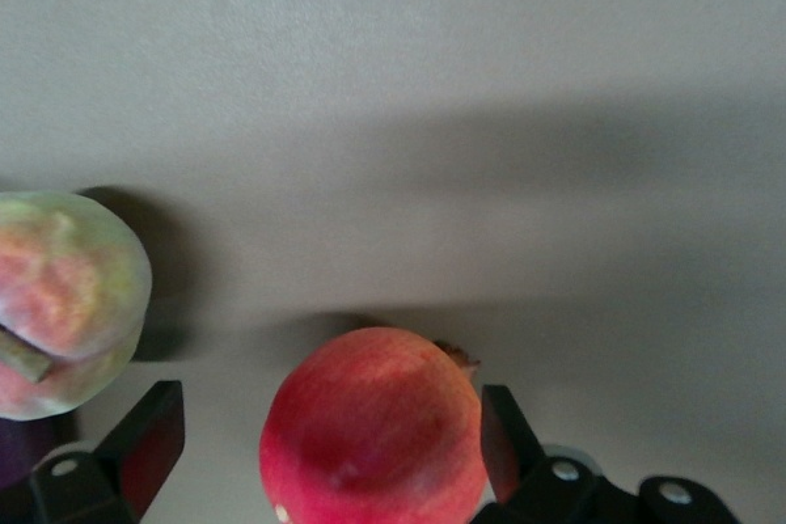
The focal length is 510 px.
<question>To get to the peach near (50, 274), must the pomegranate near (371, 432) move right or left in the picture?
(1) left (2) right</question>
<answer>(1) left</answer>
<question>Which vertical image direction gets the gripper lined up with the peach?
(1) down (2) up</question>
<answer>(2) up</answer>
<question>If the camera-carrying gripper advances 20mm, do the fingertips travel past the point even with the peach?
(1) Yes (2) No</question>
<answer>(1) Yes</answer>
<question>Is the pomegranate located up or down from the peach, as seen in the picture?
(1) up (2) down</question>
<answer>(2) down</answer>
